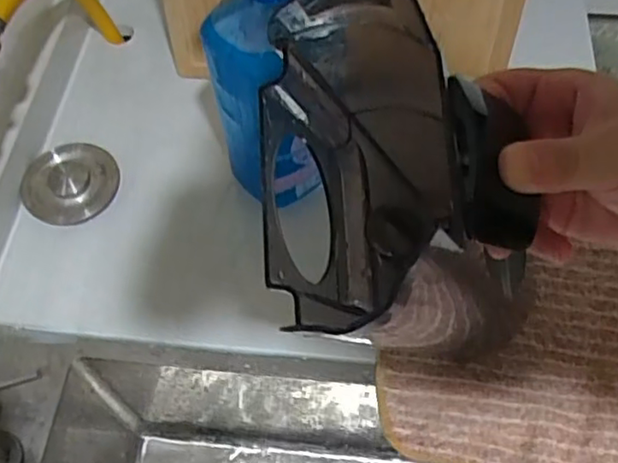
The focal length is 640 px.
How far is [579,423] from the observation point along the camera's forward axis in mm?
455

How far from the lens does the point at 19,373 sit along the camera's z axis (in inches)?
19.37

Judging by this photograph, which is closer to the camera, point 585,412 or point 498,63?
point 585,412

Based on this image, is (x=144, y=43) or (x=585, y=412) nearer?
(x=585, y=412)

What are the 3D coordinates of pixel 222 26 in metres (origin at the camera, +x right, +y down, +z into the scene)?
(-0.057, -0.137, 0.425)

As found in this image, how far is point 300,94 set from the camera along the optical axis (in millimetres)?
283

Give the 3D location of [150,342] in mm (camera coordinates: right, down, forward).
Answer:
(-124, 88, 502)

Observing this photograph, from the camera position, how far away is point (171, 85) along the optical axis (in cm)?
63.3

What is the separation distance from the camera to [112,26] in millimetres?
632

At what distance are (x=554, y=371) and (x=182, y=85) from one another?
0.421 meters

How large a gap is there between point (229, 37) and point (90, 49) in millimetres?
300

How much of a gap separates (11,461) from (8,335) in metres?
0.098

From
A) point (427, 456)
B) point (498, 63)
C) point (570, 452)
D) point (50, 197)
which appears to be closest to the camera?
point (570, 452)

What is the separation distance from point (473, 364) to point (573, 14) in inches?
17.90

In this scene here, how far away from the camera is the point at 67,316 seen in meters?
0.512

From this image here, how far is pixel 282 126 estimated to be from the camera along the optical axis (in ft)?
0.913

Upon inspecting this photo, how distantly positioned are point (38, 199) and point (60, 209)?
1.9 cm

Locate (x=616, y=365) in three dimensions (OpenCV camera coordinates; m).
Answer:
(0.230, 0.100, 0.479)

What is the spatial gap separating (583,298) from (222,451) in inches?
14.39

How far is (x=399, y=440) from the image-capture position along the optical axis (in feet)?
1.622

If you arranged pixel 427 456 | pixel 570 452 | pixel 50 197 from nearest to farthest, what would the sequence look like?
pixel 570 452 → pixel 427 456 → pixel 50 197

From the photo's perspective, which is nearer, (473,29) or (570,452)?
(570,452)

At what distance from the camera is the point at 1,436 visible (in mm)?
469
